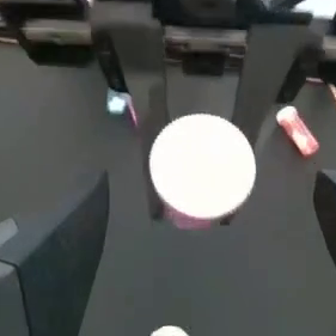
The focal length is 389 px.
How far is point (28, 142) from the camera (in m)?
0.402
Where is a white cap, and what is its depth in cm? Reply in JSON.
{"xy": [202, 162], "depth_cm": 9.8}
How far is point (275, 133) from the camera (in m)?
0.499
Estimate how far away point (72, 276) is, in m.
0.080
